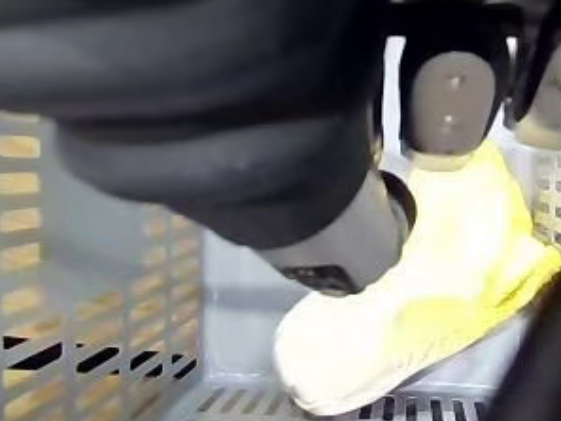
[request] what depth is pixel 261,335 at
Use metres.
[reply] 0.400 m
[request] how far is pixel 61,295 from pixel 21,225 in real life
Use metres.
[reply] 0.041 m
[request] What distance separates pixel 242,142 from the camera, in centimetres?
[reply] 6.4 cm
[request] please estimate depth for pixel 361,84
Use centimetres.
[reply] 6.7 cm
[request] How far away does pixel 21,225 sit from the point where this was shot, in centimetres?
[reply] 25.5 cm
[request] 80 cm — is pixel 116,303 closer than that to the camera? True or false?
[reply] true
